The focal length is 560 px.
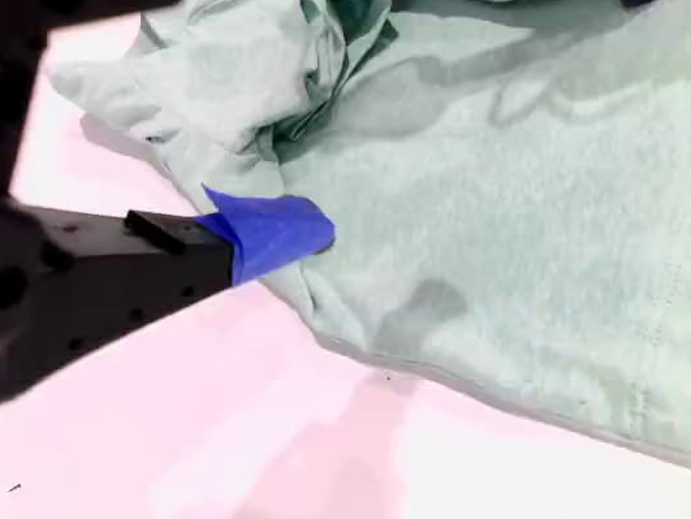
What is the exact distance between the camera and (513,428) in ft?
0.394

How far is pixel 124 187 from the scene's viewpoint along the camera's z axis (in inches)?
8.60

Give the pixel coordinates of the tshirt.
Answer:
(517,230)

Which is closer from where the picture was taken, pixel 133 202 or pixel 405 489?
pixel 405 489

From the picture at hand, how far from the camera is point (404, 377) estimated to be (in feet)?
0.444

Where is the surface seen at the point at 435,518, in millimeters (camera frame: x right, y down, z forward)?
(19, 59, 119)

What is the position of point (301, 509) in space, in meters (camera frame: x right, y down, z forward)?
(-0.010, 0.063, 0.133)

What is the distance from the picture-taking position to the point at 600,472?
11.0 centimetres

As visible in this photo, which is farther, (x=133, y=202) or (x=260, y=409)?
(x=133, y=202)

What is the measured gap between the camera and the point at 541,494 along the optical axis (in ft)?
0.368

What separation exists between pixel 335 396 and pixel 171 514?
5.2 cm

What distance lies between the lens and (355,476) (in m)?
0.130

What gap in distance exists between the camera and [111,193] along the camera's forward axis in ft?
0.724

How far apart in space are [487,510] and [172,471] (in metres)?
0.082

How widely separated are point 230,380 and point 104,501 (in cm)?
4.6

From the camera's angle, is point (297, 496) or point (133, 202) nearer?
point (297, 496)

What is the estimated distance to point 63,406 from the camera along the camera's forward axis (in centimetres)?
18.0

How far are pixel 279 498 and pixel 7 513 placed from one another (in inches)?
3.44
